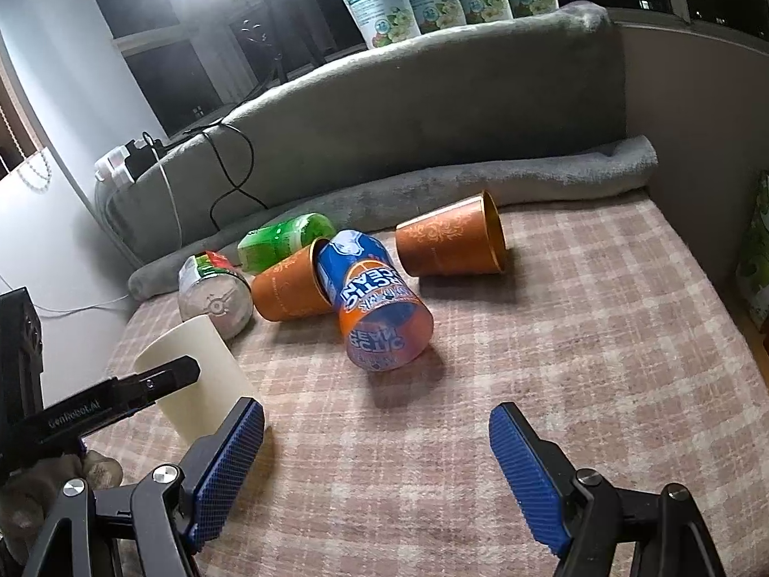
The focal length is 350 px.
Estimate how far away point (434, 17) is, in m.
0.336
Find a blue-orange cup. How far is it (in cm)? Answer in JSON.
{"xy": [385, 324], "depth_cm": 23.4}
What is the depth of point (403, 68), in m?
0.301
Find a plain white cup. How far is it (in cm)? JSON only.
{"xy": [197, 408], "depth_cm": 20.8}
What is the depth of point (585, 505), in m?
0.062
